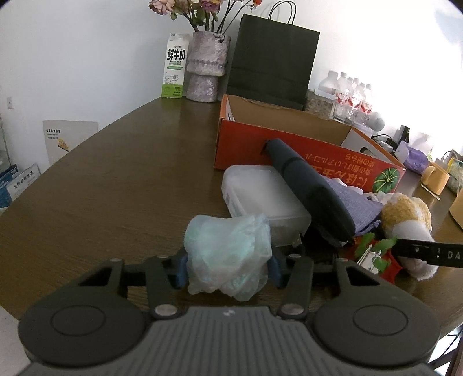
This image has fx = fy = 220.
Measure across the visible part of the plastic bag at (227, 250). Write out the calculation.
Physical size ≈ 4.8 cm
Edge pixels: (227, 218), (228, 295)
Apparent size = √((228 − 227)² + (295 − 218)²) = 77 px
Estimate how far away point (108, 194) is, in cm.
22.1
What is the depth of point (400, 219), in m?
0.20
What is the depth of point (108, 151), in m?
0.30
